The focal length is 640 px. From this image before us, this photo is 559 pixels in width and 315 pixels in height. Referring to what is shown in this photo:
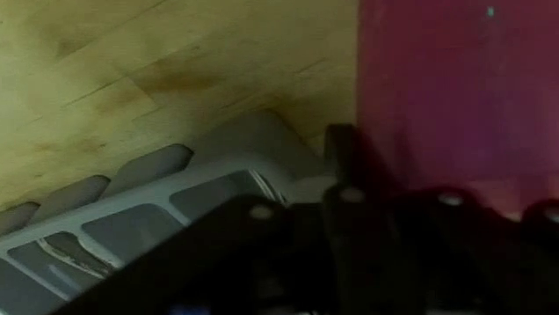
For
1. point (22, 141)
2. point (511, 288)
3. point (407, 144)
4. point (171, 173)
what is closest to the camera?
point (511, 288)

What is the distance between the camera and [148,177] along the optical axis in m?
0.300

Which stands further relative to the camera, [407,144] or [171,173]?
[171,173]

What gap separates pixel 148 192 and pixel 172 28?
7.2 cm

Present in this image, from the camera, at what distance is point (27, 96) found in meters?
0.316

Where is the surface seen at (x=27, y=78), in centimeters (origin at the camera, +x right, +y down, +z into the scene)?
(-12.3, -3.8, 30.5)

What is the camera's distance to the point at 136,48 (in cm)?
27.6

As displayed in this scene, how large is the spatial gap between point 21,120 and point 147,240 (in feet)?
0.302

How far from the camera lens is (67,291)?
0.380m

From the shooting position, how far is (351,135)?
0.529 ft

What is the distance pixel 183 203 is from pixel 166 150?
0.036 meters

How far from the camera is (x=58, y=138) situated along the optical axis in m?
0.338

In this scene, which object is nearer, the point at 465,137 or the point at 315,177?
the point at 465,137

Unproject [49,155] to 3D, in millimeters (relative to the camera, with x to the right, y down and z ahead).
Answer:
(-128, -1, 352)

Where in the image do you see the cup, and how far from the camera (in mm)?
(511, 27), 138 mm

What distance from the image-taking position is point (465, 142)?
0.436ft

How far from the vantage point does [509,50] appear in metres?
0.137

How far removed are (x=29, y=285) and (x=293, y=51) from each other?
0.781 ft
